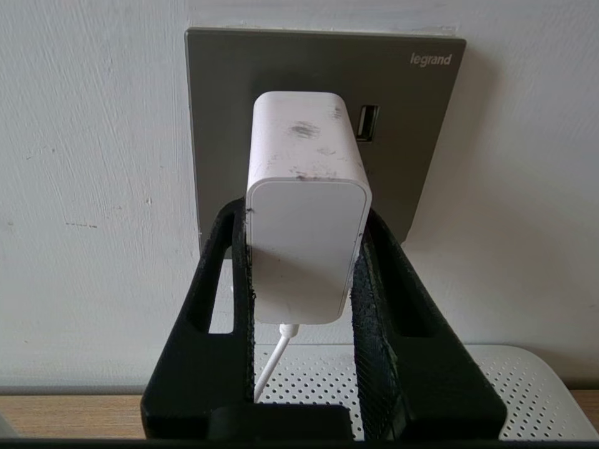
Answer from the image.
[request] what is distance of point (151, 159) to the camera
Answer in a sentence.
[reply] The distance between the lens and point (151, 159) is 15.3 cm.
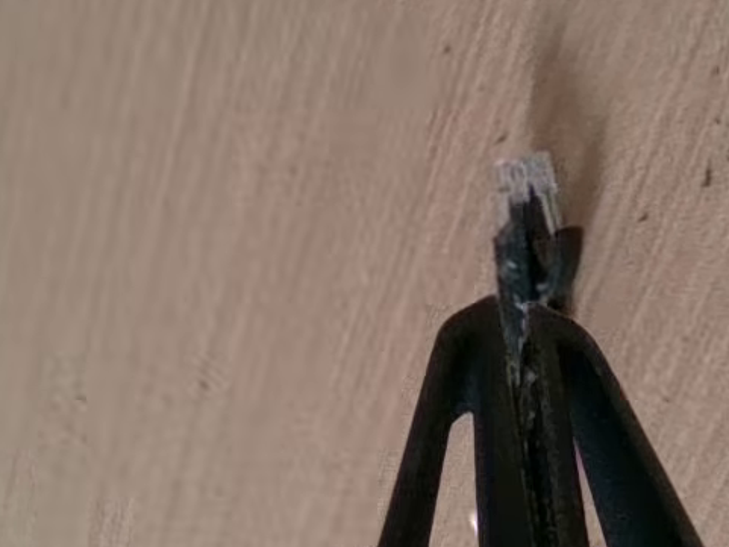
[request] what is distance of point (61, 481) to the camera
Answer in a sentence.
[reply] The distance between the lens and point (61, 481) is 25.5 cm.
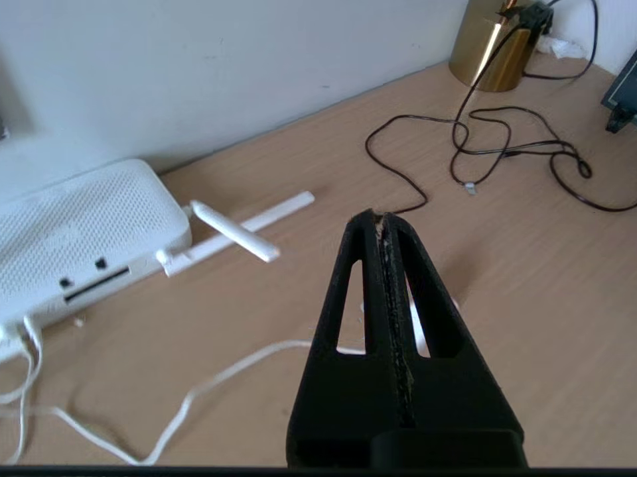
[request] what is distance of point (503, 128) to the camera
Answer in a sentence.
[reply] The distance between the lens and point (503, 128) is 63.8 cm.
